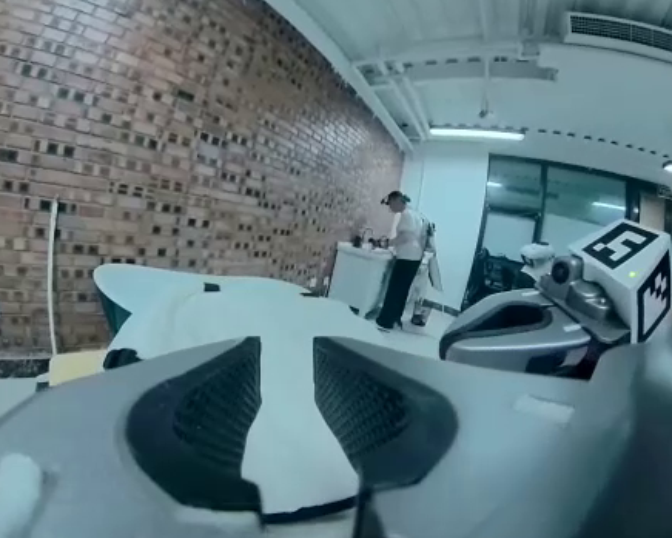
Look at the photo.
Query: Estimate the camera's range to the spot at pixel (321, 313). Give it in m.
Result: 0.358 metres.
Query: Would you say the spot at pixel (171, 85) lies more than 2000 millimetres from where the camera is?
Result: No.
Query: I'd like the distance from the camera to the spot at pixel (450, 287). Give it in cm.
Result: 366.3 centimetres.
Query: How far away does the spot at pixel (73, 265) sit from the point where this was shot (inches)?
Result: 24.5 inches.
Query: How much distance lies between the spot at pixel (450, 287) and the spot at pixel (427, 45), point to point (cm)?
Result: 321.5 centimetres.
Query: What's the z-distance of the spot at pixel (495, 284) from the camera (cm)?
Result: 311.9 centimetres.
